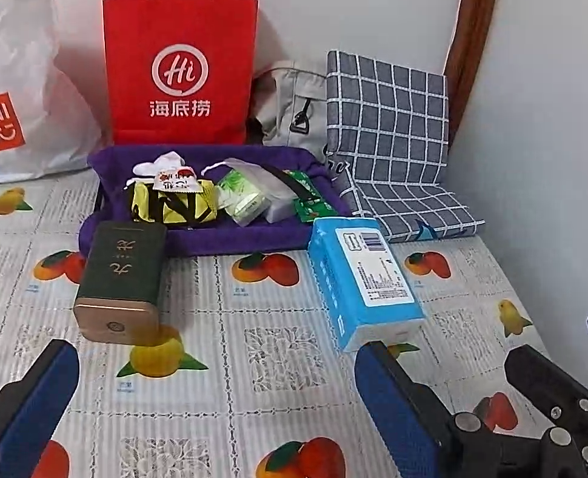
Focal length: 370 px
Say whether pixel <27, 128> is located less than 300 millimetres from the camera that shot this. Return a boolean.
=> False
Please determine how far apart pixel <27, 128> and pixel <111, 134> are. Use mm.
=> It's about 183 millimetres.
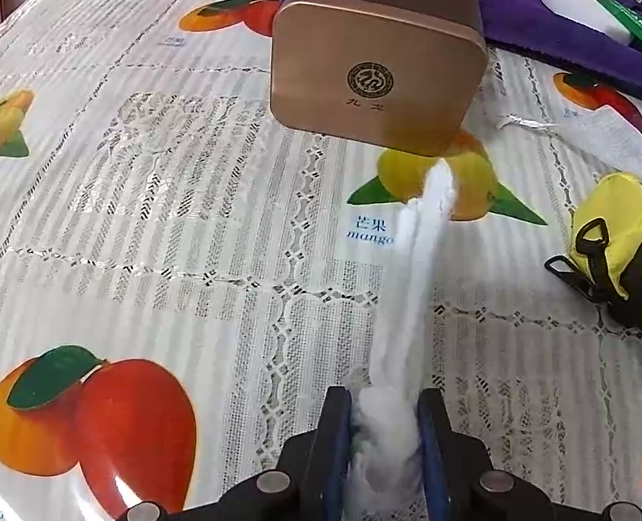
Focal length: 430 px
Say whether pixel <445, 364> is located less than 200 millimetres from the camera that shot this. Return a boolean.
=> True
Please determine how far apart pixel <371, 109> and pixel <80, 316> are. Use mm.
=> It's about 136 millimetres.
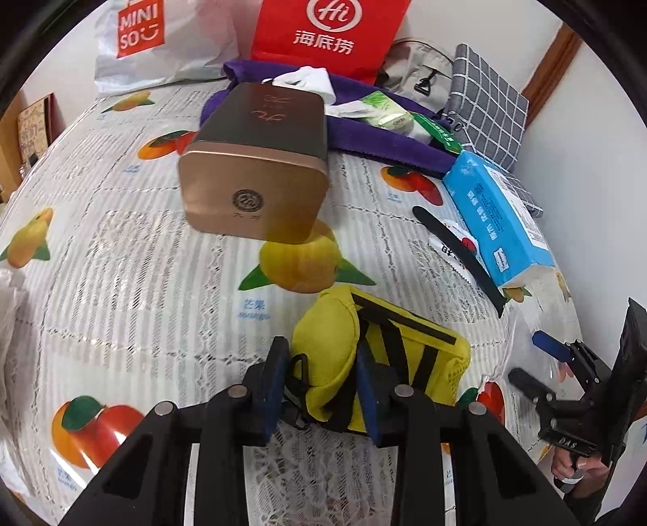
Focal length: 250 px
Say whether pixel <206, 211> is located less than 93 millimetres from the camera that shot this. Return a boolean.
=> False
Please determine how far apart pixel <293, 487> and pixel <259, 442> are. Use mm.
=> It's about 62 millimetres.
